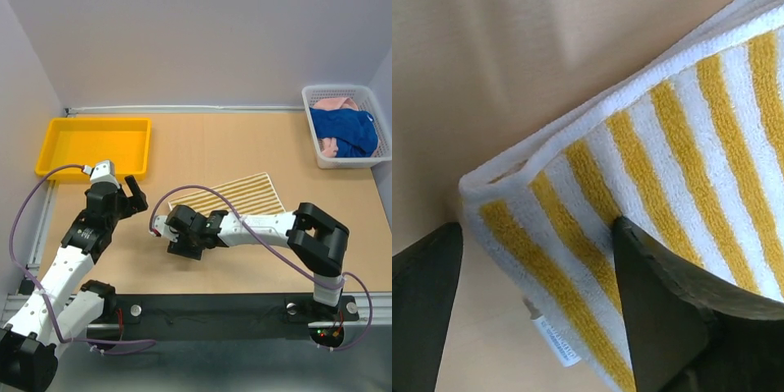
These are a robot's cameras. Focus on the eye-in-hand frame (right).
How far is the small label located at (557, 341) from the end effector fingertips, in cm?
Around 7.1 cm

